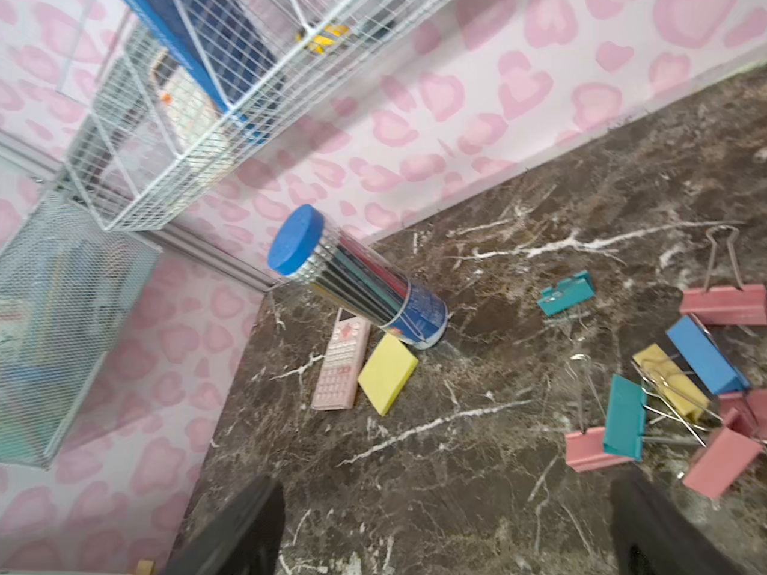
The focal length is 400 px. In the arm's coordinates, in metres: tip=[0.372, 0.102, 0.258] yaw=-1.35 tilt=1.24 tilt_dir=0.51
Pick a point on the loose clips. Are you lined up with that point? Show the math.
Loose clips: at (705, 354)
Where the gripper would land if it went straight down: (702, 571)
Gap right in the picture ≈ 0.048 m
Gap up in the picture ≈ 0.111 m
Picture right, in the arm's axes = (cos(yaw), sin(yaw)) = (cos(-1.35), sin(-1.35)) = (0.219, -0.976)
Picture up, in the arm's axes = (-sin(yaw), cos(yaw)) = (0.976, 0.219)
Move = gap right * picture right + gap up * picture up = 0.048 * (0.219, -0.976) + 0.111 * (0.976, 0.219) = (0.119, -0.023) m
New position = tip + move = (0.372, 0.102) + (0.119, -0.023) = (0.491, 0.079) m
Length of the move = sqrt(0.119^2 + (-0.023)^2) = 0.121 m
Lined up (within 0.02 m)? 0.121 >= 0.02, so no
